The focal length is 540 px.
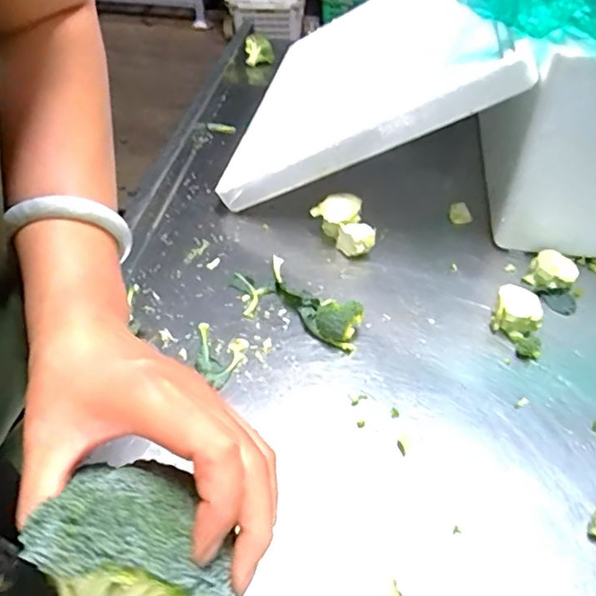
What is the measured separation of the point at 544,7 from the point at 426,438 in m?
0.437

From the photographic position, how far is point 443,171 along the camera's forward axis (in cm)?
96.0

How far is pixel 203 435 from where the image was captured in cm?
21.5

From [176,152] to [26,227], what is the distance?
57.3 cm

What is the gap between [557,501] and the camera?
0.459m

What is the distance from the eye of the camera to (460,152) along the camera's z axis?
0.911 m

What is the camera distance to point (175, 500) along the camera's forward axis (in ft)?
0.742

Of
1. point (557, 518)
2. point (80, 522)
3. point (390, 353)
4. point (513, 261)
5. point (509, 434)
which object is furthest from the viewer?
point (513, 261)

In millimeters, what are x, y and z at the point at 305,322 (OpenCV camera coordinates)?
(8, 27, 591)

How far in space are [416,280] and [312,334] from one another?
0.161 metres

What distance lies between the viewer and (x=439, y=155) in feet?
3.117

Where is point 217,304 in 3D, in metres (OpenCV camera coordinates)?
(-0.093, 0.008, 0.624)

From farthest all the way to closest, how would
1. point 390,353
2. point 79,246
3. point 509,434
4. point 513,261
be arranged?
point 513,261 → point 390,353 → point 509,434 → point 79,246

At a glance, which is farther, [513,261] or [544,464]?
[513,261]

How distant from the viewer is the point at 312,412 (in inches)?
20.68

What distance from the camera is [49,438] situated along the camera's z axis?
23.4cm

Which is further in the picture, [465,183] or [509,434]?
[465,183]

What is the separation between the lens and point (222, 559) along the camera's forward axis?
0.721 feet

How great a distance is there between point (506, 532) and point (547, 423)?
128mm

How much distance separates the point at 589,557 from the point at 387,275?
35.7 cm

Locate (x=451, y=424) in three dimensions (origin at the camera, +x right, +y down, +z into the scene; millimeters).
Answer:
(149, 123, 513)

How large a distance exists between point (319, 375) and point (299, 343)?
4.7cm
